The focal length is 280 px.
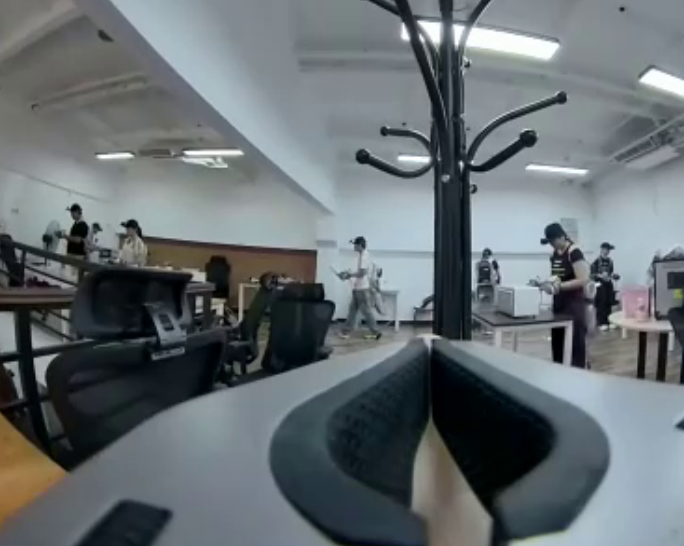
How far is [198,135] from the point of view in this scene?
4.494m

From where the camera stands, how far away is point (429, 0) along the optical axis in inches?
67.16

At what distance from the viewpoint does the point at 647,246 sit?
9.507ft

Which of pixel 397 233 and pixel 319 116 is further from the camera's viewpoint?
pixel 397 233

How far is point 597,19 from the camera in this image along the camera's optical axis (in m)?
1.208

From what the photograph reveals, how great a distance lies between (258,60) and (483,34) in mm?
1815

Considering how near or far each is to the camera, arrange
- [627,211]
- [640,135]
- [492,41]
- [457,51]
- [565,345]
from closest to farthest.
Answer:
[457,51], [492,41], [565,345], [640,135], [627,211]

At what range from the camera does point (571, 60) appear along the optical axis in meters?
1.816

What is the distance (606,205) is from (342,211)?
5.412 metres

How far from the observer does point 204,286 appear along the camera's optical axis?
78.86 inches

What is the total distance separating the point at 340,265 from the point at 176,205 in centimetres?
378.4

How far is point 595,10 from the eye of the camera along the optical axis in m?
1.131

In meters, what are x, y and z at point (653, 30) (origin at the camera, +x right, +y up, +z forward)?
(2.982, 2.303, 0.959)

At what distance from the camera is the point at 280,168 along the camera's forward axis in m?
2.814

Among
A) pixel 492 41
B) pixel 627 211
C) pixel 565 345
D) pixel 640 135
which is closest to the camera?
pixel 492 41

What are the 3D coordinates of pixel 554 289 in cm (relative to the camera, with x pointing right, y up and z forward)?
(188.9, -24.3, 210.5)

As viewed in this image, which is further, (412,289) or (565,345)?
(412,289)

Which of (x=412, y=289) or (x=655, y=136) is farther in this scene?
(x=412, y=289)

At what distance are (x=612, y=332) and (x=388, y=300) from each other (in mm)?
3949

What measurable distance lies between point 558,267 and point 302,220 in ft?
14.653

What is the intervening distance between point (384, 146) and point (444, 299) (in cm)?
458.4

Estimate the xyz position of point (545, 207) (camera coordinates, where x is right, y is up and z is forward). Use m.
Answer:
(4.047, 1.183, 4.545)

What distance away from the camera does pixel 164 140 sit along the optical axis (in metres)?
4.708
